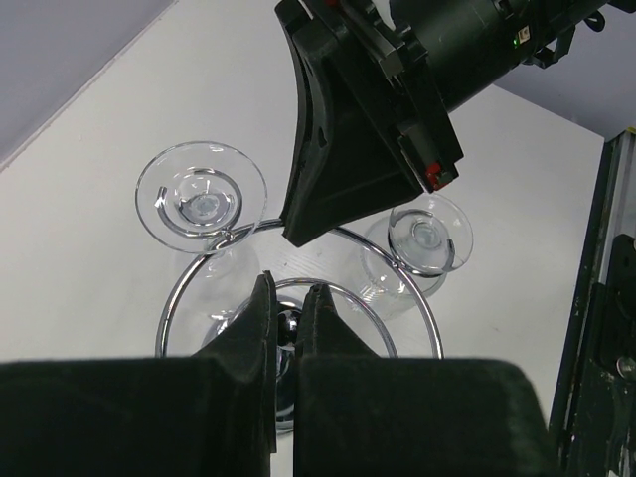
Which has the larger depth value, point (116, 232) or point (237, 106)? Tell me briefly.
Of point (116, 232) and point (237, 106), the more distant from the viewpoint is point (237, 106).
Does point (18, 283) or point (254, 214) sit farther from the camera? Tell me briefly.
Given point (18, 283) and point (254, 214), the farther one from the lens is point (18, 283).
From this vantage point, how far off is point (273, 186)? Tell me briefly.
The distance from the camera to point (273, 186) is 50.1 centimetres.
